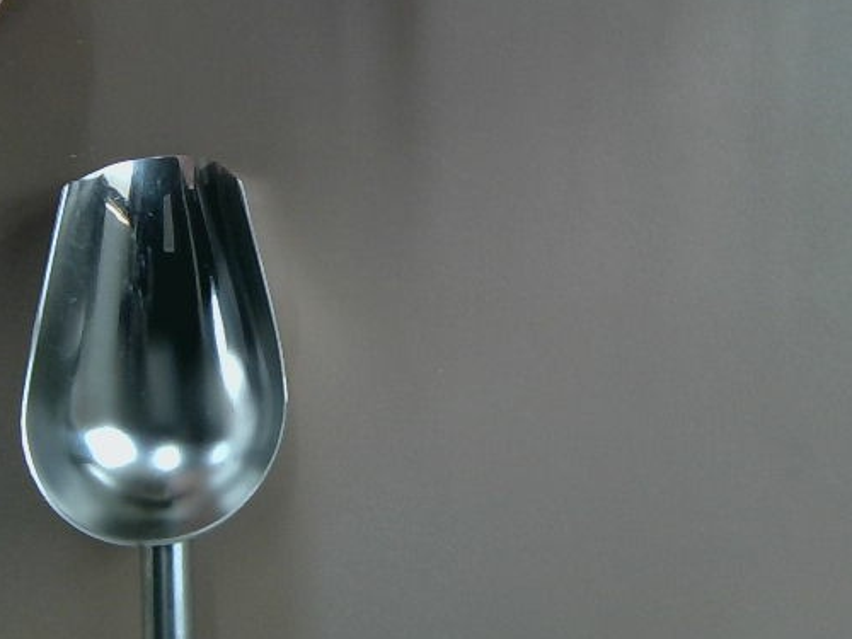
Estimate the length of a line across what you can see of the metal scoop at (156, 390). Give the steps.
Physical size ~ 14.8 cm
Opposite edges: (132, 546), (193, 162)
Size in pixels = sqrt((193 - 132)**2 + (546 - 162)**2) = 389 px
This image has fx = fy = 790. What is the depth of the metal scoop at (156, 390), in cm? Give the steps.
Depth = focal length * physical size / size in pixels = 790 * 14.8 / 389 = 30.1 cm
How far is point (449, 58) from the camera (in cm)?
33.6
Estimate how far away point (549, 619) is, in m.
0.34
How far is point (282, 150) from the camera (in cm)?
33.2
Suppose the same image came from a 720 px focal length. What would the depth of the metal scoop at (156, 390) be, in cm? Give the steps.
Depth = focal length * physical size / size in pixels = 720 * 14.8 / 389 = 27.4 cm
